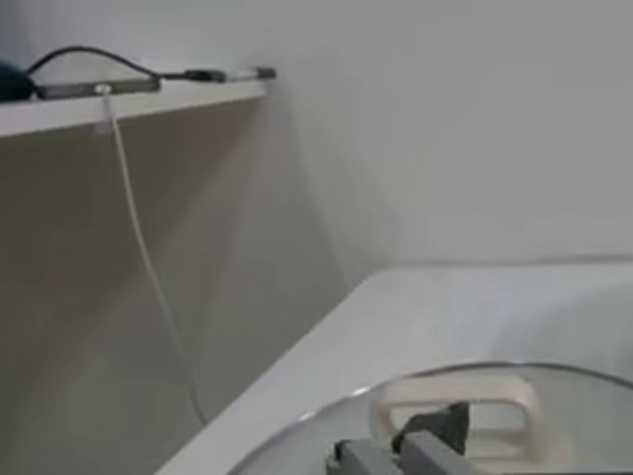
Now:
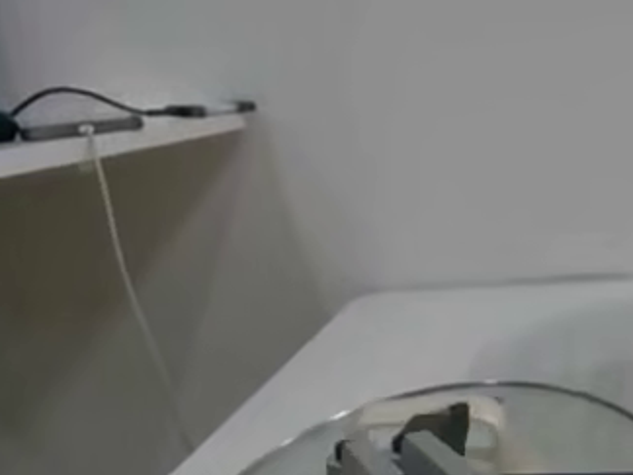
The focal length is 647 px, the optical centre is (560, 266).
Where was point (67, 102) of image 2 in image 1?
[84, 61]
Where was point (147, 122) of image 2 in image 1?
[165, 85]
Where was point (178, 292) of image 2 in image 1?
[194, 262]
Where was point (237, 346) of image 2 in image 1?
[252, 319]
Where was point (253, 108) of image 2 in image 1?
[273, 75]
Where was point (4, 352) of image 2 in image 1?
[21, 318]
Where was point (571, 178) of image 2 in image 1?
[598, 154]
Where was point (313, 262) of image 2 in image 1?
[331, 235]
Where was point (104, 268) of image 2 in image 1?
[120, 236]
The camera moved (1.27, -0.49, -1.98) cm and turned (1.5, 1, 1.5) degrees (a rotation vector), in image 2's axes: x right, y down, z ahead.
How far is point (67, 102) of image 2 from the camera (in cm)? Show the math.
In image 1: (84, 61)
Lens distortion: too large to triangulate
Depth ≈ 57.2 cm
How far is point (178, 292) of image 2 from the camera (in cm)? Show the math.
In image 1: (194, 262)
Lens distortion: small
Corrected for the turn = (194, 262) rotated by (-1.5, -1, -1.5) degrees = (179, 289)
Shift in y = 289 - 292 = -3 px, too small to triangulate
Depth ≈ 79.0 cm
